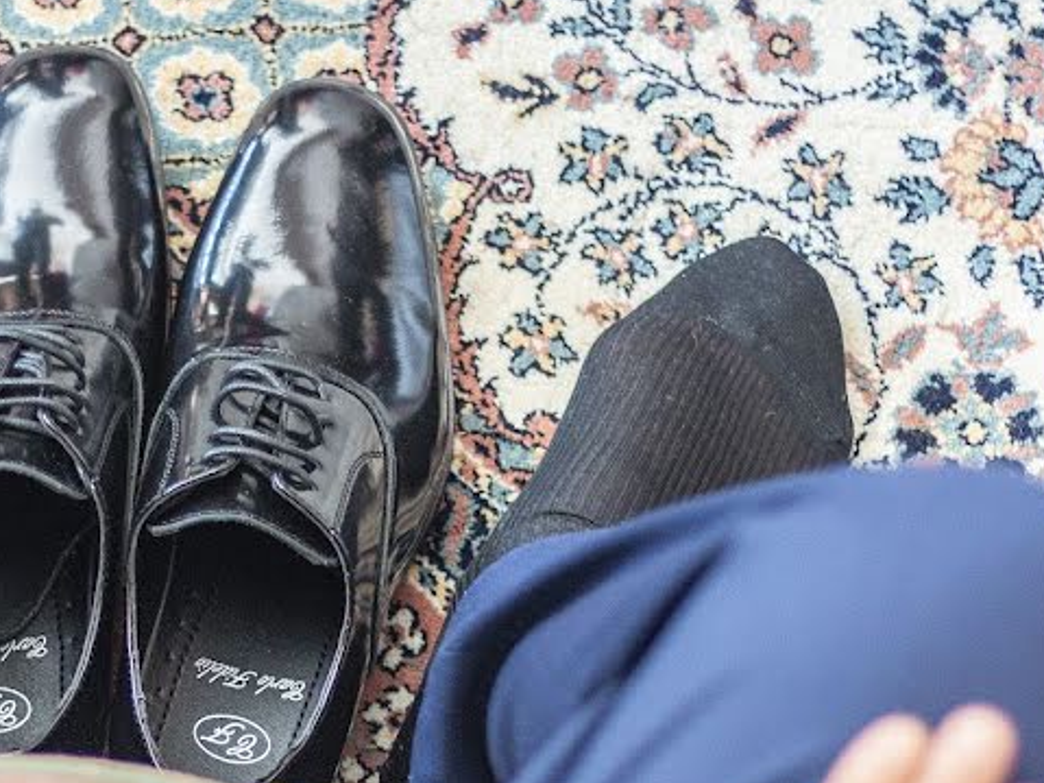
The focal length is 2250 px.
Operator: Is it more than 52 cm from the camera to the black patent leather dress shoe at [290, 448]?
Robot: yes
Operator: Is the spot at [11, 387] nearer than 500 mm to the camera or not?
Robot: no
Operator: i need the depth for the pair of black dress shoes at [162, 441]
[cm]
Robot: 90.1 cm
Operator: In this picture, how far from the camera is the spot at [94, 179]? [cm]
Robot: 93.5 cm
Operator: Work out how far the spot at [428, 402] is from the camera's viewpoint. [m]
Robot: 0.913 m
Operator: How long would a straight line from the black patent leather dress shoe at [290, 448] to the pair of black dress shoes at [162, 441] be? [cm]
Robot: 5.7 cm
